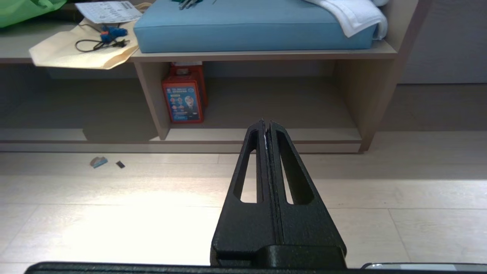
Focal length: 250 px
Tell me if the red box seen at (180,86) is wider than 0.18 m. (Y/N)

N

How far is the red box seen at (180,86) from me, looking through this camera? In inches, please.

36.9 in

